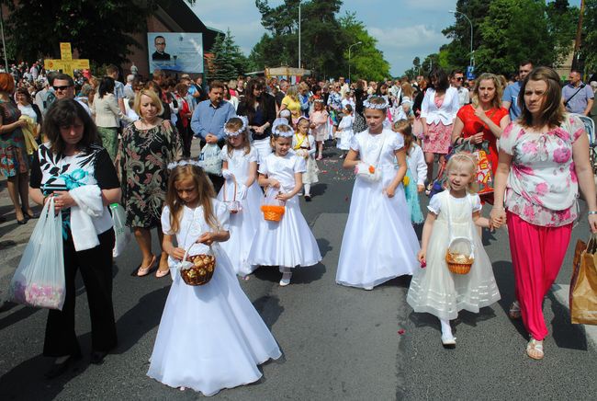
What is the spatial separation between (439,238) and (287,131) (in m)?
2.16

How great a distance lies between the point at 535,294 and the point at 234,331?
2241 millimetres

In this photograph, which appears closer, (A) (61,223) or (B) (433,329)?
(A) (61,223)

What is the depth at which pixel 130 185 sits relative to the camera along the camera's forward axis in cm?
535

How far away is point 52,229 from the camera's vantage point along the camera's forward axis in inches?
130

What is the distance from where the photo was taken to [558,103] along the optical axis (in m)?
3.55

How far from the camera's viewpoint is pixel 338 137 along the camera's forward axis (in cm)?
1764

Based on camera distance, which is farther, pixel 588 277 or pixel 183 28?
pixel 183 28

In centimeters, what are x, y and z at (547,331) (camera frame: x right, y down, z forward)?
(202, 106, 401)

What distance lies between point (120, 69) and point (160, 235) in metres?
23.5

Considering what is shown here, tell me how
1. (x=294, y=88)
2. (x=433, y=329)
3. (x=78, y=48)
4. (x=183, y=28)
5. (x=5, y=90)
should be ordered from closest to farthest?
(x=433, y=329)
(x=5, y=90)
(x=294, y=88)
(x=78, y=48)
(x=183, y=28)

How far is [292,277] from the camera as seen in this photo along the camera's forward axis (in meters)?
5.51

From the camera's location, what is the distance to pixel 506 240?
661 cm

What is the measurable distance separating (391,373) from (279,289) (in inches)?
74.0

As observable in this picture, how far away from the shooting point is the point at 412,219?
6562mm

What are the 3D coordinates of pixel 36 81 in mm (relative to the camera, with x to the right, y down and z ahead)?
(-9598, -4354, 18125)

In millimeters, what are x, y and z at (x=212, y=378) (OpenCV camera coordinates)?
(-562, 1163, 3240)

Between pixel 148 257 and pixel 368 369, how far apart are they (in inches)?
121

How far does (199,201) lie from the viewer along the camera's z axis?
3.53m

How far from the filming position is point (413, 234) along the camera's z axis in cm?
521

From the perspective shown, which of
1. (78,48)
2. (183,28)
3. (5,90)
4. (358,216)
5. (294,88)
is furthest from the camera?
(183,28)

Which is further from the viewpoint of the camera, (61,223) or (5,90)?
(5,90)

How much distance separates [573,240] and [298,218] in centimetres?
387
